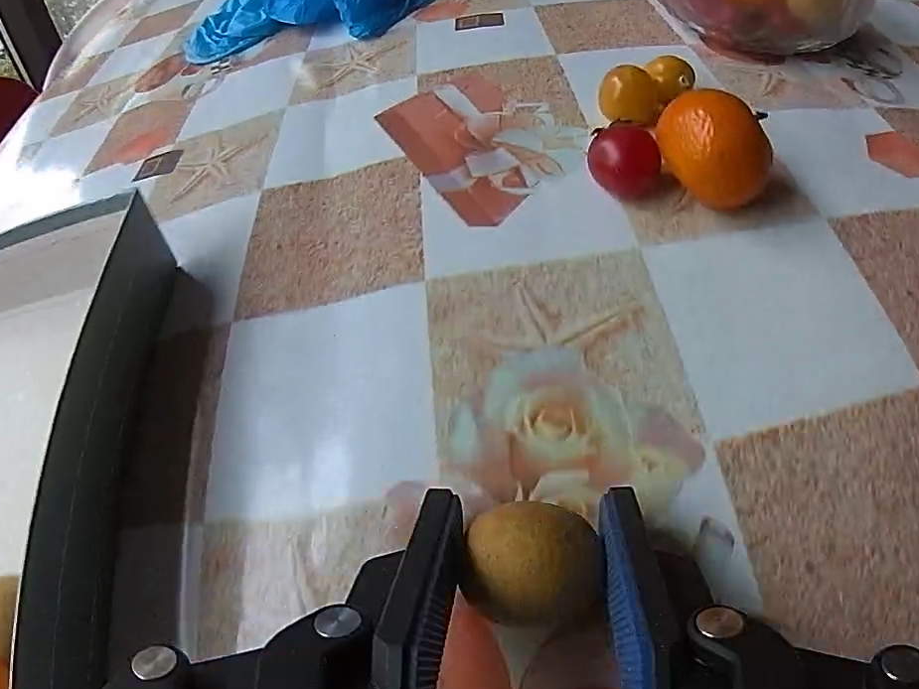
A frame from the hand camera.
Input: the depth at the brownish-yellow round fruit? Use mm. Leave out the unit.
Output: 99
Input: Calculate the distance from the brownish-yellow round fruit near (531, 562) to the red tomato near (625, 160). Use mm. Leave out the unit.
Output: 125
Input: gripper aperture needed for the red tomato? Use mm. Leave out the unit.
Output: 23
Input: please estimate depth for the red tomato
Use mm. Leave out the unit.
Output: 177
